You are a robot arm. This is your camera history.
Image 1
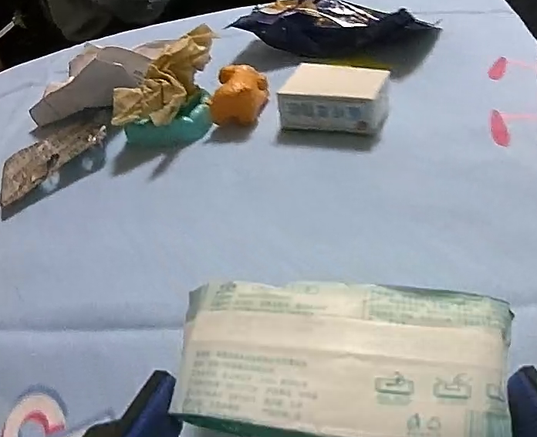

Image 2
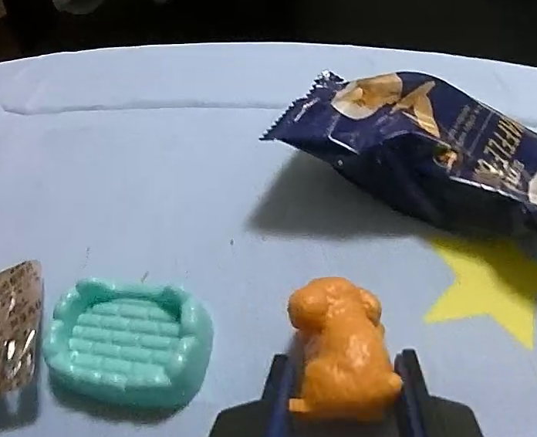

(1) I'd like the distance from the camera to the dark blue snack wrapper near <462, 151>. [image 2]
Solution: I'd say 15.8 cm.
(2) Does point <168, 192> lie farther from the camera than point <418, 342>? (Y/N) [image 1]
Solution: Y
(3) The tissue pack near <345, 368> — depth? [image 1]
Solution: That's 10.4 cm.
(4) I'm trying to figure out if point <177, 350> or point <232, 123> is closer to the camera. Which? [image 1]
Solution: Point <177, 350> is in front.
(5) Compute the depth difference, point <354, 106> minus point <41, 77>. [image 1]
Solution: Close to -19.9 cm.
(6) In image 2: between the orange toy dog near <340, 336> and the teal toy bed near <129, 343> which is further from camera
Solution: Farther: the teal toy bed
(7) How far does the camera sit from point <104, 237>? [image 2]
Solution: 17.9 cm.
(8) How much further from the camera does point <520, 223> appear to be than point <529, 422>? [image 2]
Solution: The gap is 2.9 cm.
